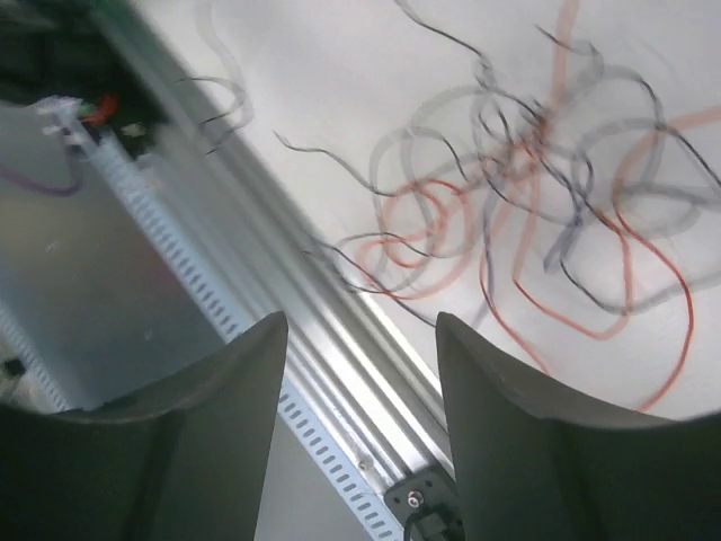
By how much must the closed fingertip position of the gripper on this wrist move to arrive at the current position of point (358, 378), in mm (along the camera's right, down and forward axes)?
(-1, 74, 246)

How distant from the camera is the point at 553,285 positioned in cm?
30.8

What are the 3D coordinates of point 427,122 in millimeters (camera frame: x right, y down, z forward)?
(48, -112, 319)

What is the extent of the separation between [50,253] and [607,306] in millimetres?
623

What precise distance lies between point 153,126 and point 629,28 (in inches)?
15.95

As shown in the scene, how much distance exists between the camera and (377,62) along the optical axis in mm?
325

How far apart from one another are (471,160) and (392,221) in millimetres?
76

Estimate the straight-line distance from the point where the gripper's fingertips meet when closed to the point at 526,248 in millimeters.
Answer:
203

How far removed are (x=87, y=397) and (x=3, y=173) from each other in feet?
1.024

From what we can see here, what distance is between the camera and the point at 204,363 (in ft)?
0.328

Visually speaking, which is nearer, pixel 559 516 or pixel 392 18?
pixel 559 516

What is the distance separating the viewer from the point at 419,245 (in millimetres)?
344

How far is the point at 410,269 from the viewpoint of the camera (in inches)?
13.86

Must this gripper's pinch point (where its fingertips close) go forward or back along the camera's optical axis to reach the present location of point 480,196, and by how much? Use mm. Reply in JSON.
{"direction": "forward", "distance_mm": 166}

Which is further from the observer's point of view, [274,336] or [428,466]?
[428,466]

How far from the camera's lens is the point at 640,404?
301 millimetres

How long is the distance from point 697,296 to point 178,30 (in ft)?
1.517

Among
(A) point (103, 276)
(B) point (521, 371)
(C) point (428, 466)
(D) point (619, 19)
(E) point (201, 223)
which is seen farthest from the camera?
(A) point (103, 276)

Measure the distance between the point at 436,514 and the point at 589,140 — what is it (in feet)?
1.059

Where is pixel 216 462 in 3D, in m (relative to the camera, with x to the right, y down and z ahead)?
(-0.027, 0.035, 0.082)

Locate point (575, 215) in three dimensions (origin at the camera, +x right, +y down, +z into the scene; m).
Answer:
(0.143, -0.041, 0.292)

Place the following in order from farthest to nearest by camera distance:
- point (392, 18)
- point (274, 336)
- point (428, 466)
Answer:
point (428, 466) → point (392, 18) → point (274, 336)

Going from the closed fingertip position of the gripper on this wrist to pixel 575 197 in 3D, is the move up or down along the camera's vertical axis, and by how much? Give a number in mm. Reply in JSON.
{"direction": "up", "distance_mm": 70}

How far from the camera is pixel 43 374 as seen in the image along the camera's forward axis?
0.628 m

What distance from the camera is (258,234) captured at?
0.408m

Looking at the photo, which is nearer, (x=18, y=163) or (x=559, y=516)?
(x=559, y=516)

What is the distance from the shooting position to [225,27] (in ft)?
1.226
